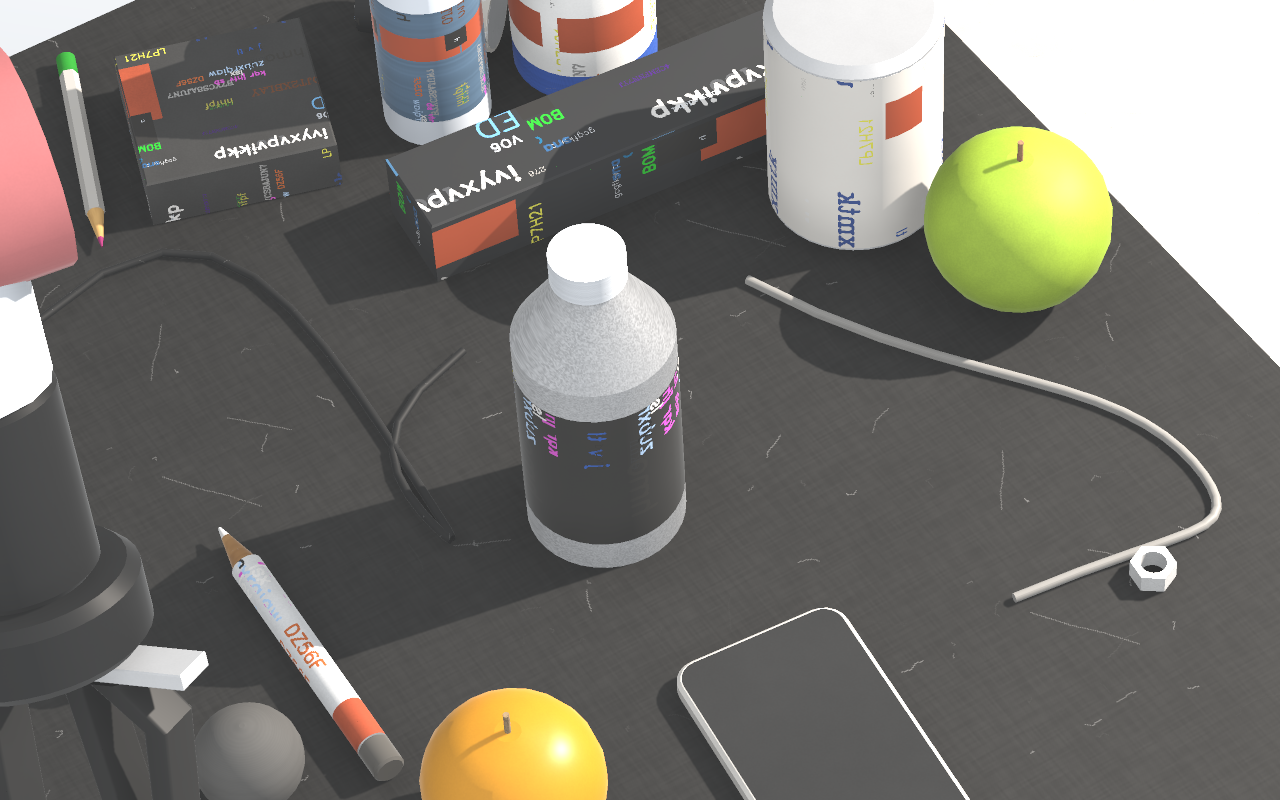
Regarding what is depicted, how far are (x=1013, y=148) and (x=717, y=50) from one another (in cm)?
16.0

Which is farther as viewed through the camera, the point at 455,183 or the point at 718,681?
the point at 455,183

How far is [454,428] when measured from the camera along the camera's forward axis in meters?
1.760

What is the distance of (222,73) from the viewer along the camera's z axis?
186.2 cm

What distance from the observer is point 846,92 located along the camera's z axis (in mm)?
1736

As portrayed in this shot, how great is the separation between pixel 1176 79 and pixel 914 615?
1.109m

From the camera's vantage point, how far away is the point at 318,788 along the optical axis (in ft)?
5.400

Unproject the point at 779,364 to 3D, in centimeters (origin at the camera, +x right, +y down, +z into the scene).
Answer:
(5.8, -1.5, 177.4)

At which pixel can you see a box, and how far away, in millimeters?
(227, 121), 1843 millimeters

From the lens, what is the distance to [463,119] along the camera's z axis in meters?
1.856

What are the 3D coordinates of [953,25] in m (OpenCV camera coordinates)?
(0.202, -0.242, 2.772)

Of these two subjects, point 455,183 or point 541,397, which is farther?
point 455,183

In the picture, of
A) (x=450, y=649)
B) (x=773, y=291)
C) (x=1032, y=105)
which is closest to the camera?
(x=450, y=649)

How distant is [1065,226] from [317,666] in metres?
0.351

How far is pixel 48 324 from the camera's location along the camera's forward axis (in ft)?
5.927

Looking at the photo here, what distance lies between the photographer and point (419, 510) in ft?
5.670

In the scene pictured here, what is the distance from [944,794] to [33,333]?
16.79 inches

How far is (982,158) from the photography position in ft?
5.738
